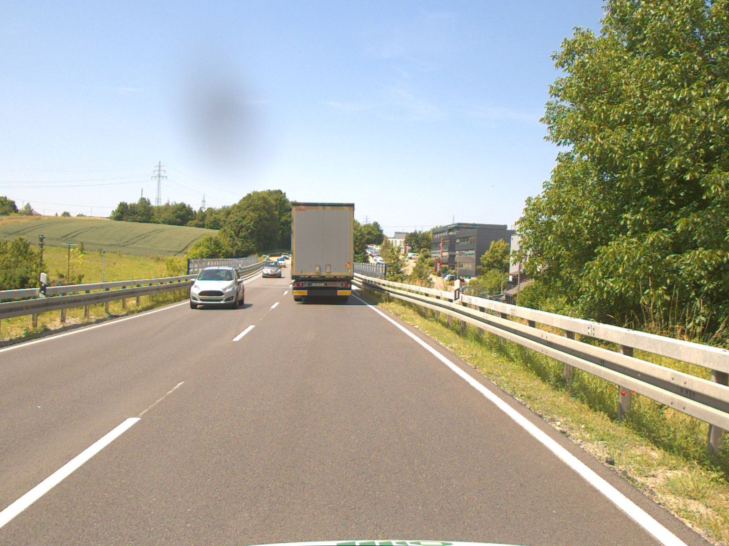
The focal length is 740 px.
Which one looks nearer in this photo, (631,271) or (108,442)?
(108,442)

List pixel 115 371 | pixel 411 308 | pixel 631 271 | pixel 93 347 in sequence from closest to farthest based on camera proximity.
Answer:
pixel 115 371, pixel 93 347, pixel 631 271, pixel 411 308

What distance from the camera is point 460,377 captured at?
1055 centimetres

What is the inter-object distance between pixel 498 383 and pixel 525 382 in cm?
86

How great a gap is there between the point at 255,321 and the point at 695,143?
491 inches

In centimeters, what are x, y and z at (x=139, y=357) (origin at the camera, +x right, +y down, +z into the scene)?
(-380, 136, 1234)

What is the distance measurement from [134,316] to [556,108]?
593 inches

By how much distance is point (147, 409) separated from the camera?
7990 millimetres

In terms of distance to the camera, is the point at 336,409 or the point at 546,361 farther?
the point at 546,361

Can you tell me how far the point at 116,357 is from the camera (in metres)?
12.3

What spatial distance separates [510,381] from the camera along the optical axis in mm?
10174

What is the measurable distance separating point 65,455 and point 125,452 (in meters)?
0.47

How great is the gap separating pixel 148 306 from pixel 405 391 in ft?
65.2

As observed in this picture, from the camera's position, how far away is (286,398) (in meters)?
8.68

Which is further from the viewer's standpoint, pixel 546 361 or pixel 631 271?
pixel 631 271

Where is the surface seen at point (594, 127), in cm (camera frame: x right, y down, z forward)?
(611, -370, 1961)

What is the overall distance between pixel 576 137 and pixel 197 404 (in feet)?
48.1

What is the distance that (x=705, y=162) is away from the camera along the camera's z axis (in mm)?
19063

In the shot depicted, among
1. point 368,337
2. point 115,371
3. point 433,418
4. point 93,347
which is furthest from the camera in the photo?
point 368,337

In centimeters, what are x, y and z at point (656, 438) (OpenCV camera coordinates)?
(281, 152, 713)

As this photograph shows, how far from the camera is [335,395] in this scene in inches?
351

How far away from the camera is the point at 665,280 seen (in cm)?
1721

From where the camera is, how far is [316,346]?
570 inches
